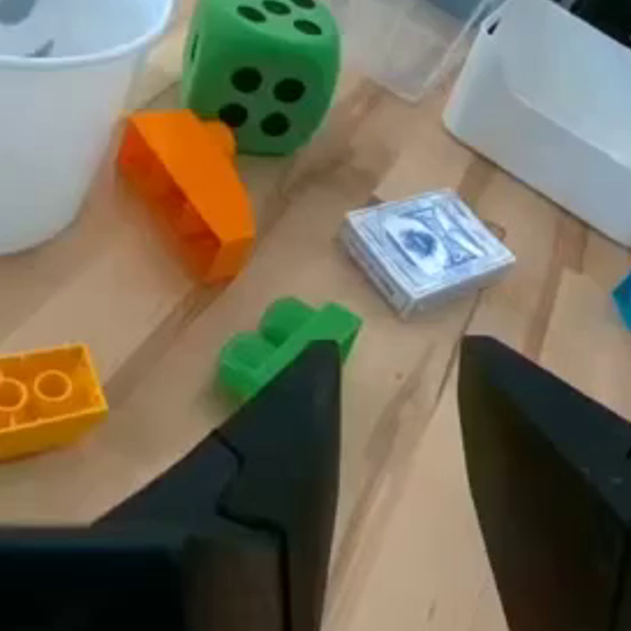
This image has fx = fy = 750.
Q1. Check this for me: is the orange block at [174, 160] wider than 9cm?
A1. No.

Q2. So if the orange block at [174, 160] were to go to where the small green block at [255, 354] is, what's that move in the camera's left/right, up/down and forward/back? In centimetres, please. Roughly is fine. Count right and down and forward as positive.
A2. (5, 9, -6)

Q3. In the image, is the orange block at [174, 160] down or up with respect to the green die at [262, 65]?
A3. down

